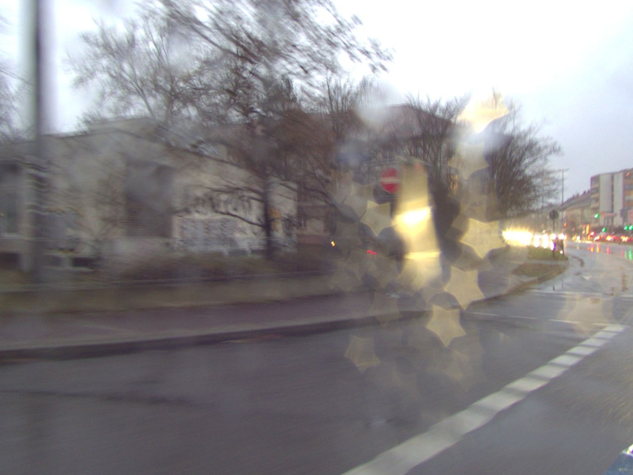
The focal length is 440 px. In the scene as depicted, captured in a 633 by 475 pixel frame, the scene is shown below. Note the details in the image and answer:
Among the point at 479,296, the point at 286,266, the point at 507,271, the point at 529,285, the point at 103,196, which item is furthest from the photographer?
the point at 507,271

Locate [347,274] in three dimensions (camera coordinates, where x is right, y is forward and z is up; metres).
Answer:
(0.73, 10.96, -0.87)

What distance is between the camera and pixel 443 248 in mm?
16243

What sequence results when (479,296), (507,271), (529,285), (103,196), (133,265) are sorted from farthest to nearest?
(507,271) > (103,196) > (529,285) > (479,296) > (133,265)

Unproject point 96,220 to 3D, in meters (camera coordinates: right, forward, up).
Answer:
(-8.10, 15.72, 0.59)

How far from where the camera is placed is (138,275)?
853cm

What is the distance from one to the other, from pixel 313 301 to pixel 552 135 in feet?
103

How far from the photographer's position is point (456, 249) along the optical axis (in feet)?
59.1

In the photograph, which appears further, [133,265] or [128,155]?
[128,155]

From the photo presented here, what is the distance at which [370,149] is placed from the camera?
1132cm

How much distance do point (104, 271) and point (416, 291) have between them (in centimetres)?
769

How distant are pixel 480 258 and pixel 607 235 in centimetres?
6719

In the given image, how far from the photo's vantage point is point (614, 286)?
13964mm

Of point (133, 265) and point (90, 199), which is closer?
point (133, 265)

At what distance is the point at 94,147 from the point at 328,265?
10.0 metres

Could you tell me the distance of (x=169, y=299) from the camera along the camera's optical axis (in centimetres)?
829

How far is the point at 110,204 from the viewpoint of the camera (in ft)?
50.6

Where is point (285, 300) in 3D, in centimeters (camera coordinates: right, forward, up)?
(-68, 943, -130)

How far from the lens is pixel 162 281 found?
27.6ft

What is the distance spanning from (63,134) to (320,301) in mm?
9945

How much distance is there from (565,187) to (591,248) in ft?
152

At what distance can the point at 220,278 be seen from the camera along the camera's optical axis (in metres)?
9.12

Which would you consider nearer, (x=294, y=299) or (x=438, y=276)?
(x=294, y=299)
